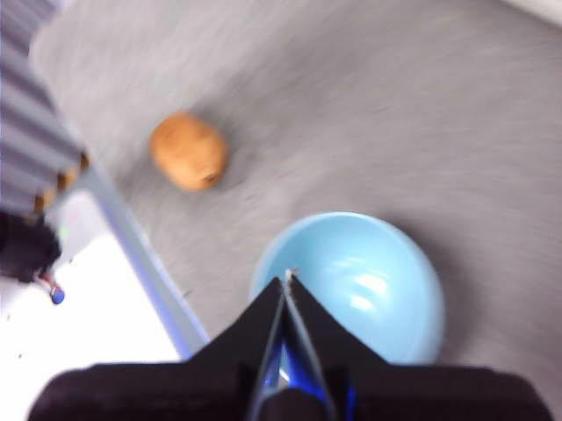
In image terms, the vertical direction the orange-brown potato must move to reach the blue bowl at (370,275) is down.
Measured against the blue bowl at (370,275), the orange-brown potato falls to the left in the image.
